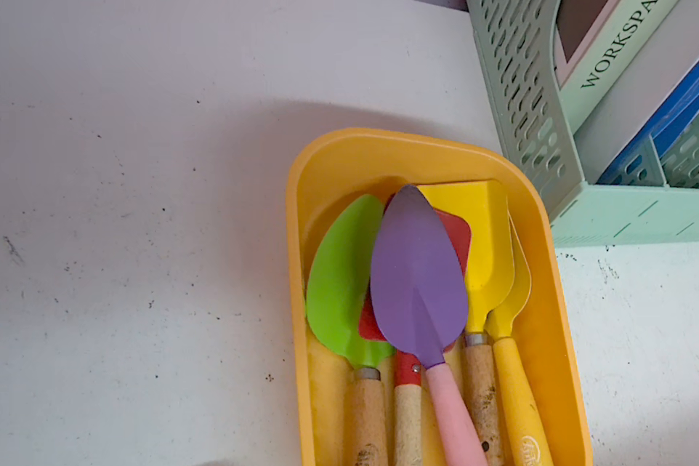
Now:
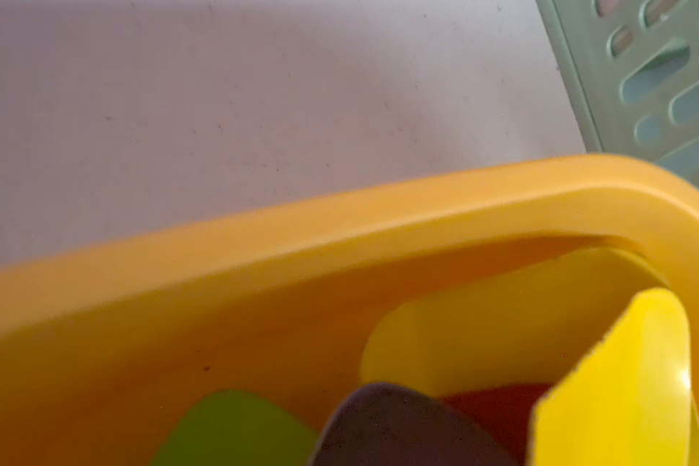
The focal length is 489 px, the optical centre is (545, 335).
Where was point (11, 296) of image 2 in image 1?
[366, 131]
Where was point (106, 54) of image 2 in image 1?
[359, 123]
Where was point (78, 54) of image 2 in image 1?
[353, 121]
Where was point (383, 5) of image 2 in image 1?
[440, 125]
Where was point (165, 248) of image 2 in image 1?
[388, 132]
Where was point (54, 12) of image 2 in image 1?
[350, 111]
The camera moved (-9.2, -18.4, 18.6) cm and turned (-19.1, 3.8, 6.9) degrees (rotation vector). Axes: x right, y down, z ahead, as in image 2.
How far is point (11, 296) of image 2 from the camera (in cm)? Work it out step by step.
Match in image 1: (366, 131)
Lens distortion: small, but non-square pixels can throw off triangulation
Depth by eye ≈ 4.7 cm
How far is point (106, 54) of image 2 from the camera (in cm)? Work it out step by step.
Match in image 1: (359, 123)
Lens distortion: small, but non-square pixels can throw off triangulation
Depth by eye ≈ 10.2 cm
